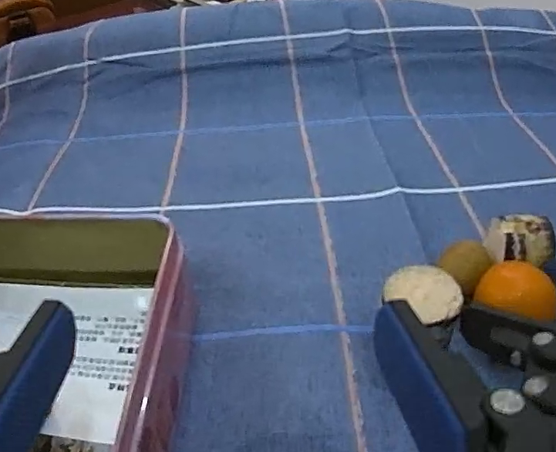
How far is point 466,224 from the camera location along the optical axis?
0.830 ft

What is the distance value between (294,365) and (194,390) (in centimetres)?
4.2

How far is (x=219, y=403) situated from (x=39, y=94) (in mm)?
340

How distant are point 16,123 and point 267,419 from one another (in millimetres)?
348

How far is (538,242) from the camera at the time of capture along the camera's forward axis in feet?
0.652

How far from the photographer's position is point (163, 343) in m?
0.159

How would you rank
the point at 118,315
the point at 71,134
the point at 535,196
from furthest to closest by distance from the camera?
the point at 71,134 → the point at 535,196 → the point at 118,315

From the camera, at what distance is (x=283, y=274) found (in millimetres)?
230

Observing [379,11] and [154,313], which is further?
[379,11]

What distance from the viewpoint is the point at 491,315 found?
158mm

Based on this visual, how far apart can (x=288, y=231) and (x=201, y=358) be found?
0.088 meters

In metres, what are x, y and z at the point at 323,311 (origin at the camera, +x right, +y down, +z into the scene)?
(0.021, 0.039, 0.211)

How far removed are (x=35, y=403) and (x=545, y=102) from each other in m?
0.425

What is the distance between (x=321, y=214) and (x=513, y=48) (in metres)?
0.264

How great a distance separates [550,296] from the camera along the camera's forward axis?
17.7 cm

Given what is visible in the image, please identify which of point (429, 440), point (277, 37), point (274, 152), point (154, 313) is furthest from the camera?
point (277, 37)

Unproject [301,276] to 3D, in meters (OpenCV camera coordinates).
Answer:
(0.012, 0.025, 0.229)

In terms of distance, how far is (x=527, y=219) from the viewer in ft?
0.681

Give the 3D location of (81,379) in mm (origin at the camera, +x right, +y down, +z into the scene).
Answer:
(-82, 68, 183)

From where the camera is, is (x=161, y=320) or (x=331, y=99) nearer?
(x=161, y=320)

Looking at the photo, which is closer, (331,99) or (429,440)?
(429,440)

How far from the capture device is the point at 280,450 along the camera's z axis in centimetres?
16.1

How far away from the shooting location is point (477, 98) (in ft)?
1.183
